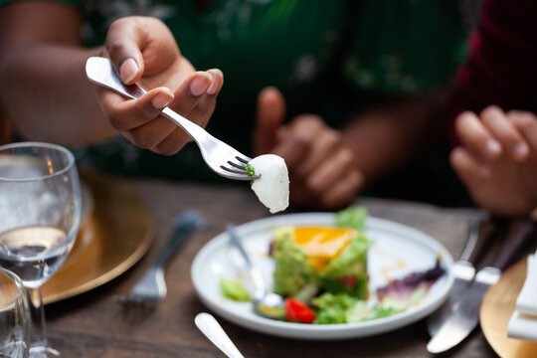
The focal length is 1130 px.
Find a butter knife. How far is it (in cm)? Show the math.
Pixel: (478, 289)
Edges: (435, 353), (529, 221)
Size in the image = √((529 - 435)² + (353 - 221)²) = 162 px
Real size ≈ 15.6 cm
Depth = focal length × real size / size in the image = 1130 × 15.6 / 162 = 108.8 cm
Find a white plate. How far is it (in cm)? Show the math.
Pixel: (382, 267)
Edges: (193, 276), (449, 272)
Size in the image = √((449 - 193)² + (276 - 272)²) = 256 px
Real size ≈ 26.8 cm
Depth = focal length × real size / size in the image = 1130 × 26.8 / 256 = 118.3 cm
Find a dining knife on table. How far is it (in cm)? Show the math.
Pixel: (464, 267)
Edges: (432, 336), (489, 218)
Size in the image = √((489 - 432)² + (336 - 218)²) = 131 px
Real size ≈ 13.7 cm
Depth = focal length × real size / size in the image = 1130 × 13.7 / 131 = 118.2 cm
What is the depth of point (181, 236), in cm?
124.8
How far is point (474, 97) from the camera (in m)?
1.494
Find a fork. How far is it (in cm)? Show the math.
Pixel: (201, 136)
Edges: (88, 61), (257, 178)
Size in the image = √((257 - 88)² + (178 - 61)²) = 206 px
Real size ≈ 17.0 cm
Depth = focal length × real size / size in the image = 1130 × 17.0 / 206 = 93.3 cm
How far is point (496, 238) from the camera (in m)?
1.230
